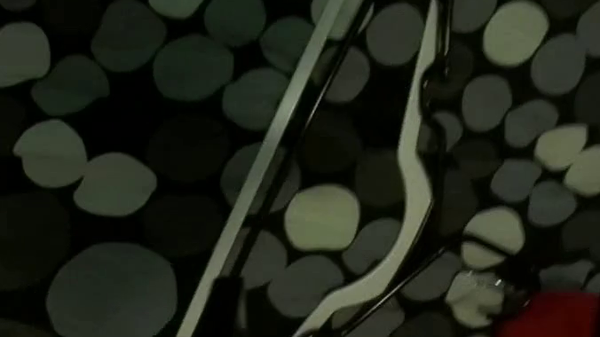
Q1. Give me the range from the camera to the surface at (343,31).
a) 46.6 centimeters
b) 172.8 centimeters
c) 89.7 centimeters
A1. a) 46.6 centimeters

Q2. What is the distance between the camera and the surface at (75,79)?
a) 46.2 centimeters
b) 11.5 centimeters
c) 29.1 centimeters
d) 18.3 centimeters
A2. a) 46.2 centimeters

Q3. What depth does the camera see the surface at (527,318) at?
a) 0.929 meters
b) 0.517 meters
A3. b) 0.517 meters

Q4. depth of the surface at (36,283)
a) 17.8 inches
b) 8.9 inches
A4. a) 17.8 inches

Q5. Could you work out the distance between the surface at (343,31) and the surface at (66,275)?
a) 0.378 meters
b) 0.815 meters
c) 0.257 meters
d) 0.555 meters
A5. c) 0.257 meters

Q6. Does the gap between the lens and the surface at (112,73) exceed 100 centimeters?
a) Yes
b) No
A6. b) No

